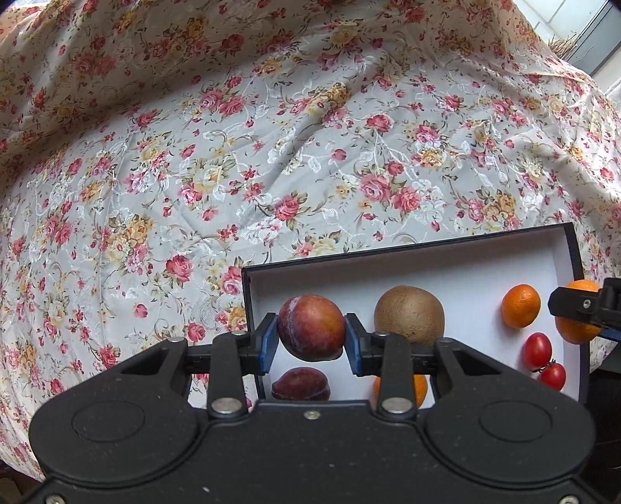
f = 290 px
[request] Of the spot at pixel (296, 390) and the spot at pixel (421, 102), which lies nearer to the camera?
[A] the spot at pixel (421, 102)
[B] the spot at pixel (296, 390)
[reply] B
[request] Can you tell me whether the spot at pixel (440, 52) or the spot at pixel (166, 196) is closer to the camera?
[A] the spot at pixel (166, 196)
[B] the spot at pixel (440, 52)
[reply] A
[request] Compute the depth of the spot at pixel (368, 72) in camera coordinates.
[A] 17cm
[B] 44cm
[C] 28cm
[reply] C
